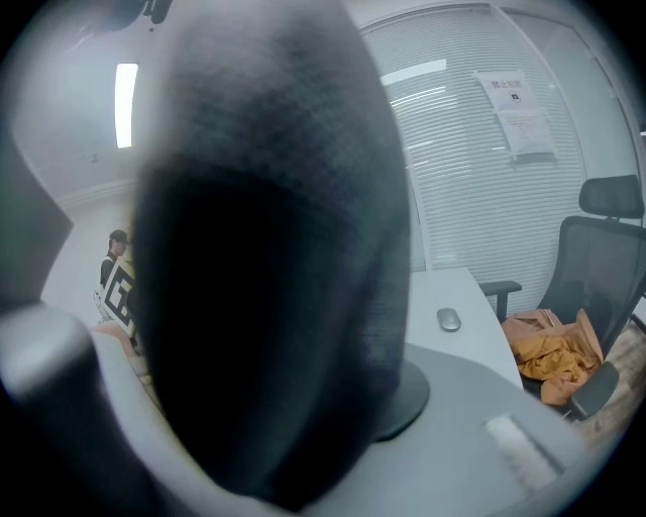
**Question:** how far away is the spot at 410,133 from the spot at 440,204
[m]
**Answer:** 0.380 m.

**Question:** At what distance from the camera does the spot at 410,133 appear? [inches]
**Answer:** 22.4 in.

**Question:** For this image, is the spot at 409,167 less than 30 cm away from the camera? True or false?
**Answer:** False.

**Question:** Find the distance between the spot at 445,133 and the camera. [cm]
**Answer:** 48.1 cm.

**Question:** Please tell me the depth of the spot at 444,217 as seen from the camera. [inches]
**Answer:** 24.1 in.

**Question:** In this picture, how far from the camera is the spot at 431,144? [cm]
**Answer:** 53.7 cm.

